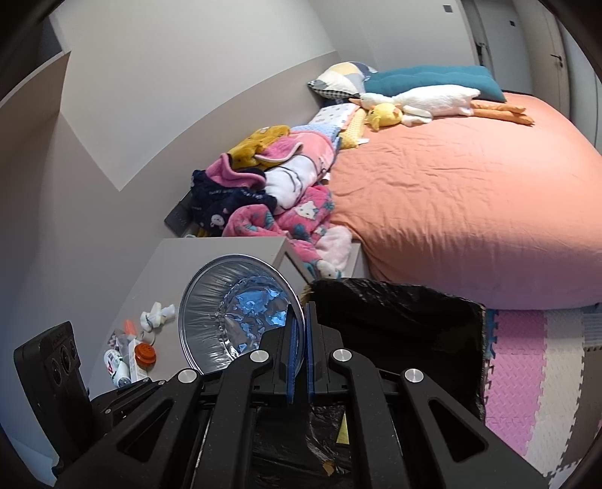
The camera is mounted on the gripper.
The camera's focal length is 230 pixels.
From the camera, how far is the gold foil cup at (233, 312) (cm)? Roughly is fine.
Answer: 14 centimetres
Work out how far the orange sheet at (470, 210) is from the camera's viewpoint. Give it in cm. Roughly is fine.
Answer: 58 centimetres
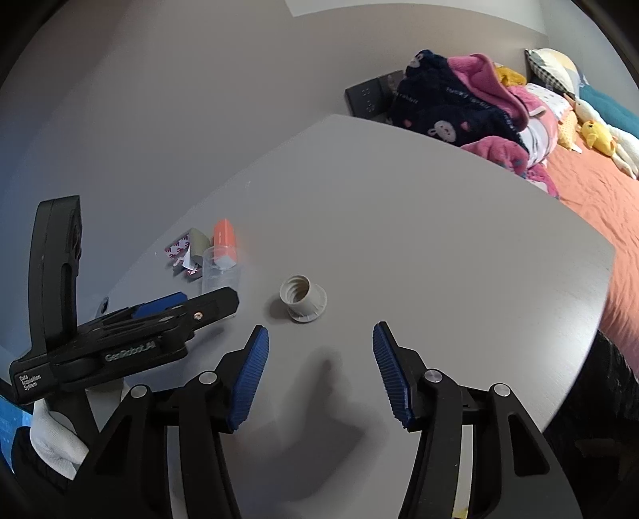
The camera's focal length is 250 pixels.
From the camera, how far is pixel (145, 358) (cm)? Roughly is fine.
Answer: 9 centimetres
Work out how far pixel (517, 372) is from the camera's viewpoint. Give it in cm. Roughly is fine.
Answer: 11 centimetres
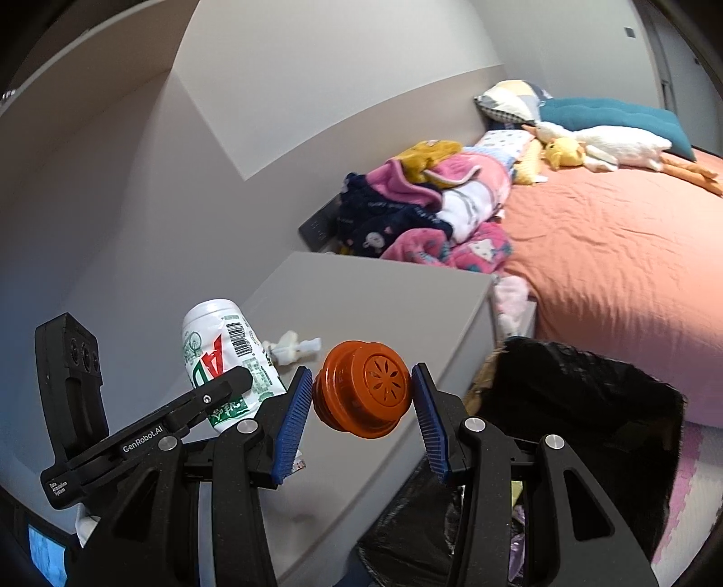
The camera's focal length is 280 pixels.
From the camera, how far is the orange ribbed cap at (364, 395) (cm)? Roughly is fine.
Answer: 10 centimetres
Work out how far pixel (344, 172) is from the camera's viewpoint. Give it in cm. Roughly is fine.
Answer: 73 centimetres
